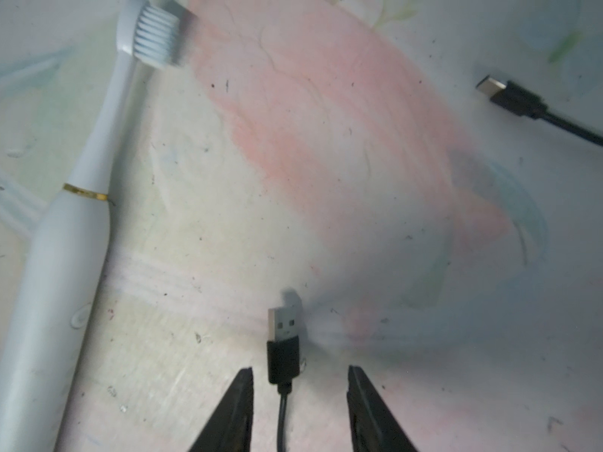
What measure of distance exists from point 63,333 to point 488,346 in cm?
18.1

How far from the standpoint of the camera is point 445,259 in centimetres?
11.1

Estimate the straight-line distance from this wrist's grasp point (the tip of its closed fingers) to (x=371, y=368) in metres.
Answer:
0.04

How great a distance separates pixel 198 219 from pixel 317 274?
59 mm

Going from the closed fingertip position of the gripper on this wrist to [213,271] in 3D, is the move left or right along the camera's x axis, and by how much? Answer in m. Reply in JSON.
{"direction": "left", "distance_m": 0.038}

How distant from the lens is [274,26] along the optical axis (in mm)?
116

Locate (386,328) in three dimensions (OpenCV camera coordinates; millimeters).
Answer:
(37, 42, 111)

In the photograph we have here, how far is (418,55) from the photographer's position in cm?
11.4

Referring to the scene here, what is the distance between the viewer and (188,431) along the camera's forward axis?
0.371ft

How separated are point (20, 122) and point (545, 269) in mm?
248

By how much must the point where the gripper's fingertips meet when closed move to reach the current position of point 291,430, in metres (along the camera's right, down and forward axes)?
(-0.002, 0.032, 0.018)

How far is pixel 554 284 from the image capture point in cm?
10.9

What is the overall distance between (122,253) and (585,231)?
20.3 centimetres

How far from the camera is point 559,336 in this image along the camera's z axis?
109 mm

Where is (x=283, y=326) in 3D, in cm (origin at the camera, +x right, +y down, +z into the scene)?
(-0.8, 4.1, 10.8)

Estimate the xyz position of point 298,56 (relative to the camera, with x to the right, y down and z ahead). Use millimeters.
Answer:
(-2, -70, 116)

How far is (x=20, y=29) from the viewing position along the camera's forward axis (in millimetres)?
122

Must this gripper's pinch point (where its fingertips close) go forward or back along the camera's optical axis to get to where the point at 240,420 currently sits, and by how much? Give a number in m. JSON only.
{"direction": "back", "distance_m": 0.020}

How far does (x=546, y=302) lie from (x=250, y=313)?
126mm

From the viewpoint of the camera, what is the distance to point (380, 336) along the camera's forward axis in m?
0.11

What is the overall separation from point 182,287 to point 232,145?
2.56 inches

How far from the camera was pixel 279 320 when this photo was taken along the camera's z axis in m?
0.11
